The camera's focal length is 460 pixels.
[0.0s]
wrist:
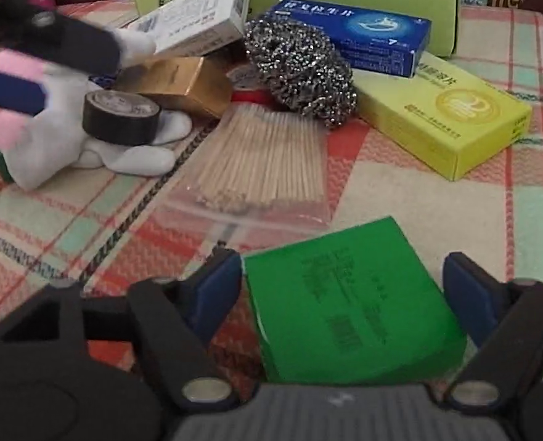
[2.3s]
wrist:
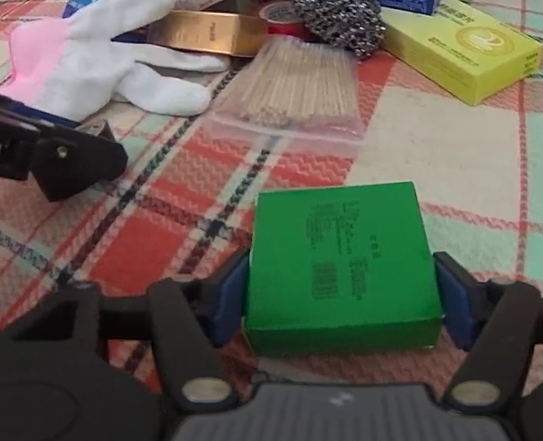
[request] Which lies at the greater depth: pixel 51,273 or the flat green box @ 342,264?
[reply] pixel 51,273
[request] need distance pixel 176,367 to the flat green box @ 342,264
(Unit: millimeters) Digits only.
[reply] 76
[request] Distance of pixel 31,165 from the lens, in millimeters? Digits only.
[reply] 138
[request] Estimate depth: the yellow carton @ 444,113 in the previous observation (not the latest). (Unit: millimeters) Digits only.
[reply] 220
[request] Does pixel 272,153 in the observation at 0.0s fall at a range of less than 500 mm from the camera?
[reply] yes
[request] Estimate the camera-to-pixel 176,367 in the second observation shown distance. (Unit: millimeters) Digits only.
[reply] 69
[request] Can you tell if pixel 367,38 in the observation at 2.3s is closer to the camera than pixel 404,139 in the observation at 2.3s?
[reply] no
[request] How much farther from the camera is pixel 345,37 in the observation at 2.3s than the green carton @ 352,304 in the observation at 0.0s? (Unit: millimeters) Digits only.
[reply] 124
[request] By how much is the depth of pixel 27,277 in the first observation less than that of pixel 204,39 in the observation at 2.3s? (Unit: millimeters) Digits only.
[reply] 65
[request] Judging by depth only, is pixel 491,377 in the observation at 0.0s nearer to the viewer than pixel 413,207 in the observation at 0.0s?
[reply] yes
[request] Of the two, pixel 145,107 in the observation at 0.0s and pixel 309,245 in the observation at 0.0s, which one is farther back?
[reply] pixel 145,107 in the observation at 0.0s
